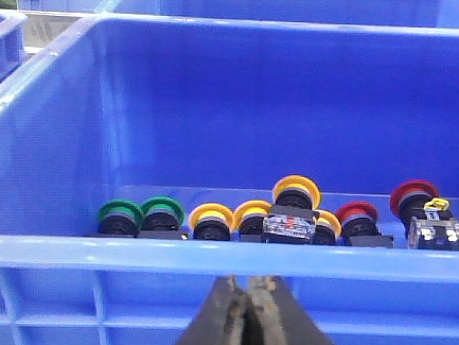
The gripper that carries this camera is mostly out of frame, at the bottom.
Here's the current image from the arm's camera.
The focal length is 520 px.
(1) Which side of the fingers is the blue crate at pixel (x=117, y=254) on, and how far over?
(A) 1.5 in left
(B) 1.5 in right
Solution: (A)
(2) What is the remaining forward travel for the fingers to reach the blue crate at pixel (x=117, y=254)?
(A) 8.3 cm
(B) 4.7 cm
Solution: (B)
